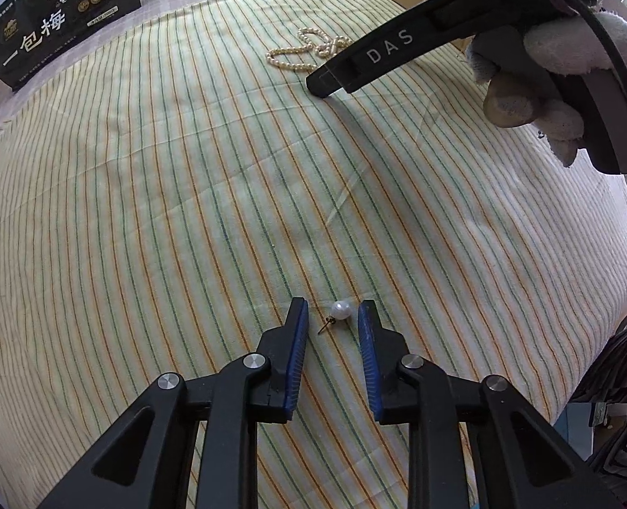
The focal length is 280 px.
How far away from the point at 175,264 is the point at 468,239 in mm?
153

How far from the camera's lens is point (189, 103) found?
15.1cm

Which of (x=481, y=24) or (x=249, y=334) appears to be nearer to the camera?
(x=481, y=24)

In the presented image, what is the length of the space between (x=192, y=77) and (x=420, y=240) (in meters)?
0.184

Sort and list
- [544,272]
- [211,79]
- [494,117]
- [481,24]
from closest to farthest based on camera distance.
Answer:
1. [481,24]
2. [494,117]
3. [544,272]
4. [211,79]

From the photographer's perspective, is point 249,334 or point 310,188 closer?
point 249,334

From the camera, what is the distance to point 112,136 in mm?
141

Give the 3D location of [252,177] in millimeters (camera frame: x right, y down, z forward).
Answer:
(-32, -40, 140)

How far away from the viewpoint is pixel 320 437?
108 millimetres

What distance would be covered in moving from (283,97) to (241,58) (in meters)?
0.057

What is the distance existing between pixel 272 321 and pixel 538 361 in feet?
0.503

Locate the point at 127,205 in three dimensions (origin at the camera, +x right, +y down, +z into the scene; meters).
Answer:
(-0.103, -0.025, 0.130)

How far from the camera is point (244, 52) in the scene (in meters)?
0.167

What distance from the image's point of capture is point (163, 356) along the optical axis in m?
0.112

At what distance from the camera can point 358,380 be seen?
4.58 inches

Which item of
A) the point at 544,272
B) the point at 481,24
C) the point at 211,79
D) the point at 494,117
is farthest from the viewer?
the point at 211,79

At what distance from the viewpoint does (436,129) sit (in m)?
0.158

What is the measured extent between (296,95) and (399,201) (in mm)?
91

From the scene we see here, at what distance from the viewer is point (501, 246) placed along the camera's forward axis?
0.140 meters

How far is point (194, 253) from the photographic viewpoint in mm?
127

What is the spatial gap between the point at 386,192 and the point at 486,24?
0.098 m

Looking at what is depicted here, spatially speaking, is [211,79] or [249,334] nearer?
[249,334]

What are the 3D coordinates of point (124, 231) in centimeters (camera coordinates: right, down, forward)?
(-10.1, -1.1, 12.6)
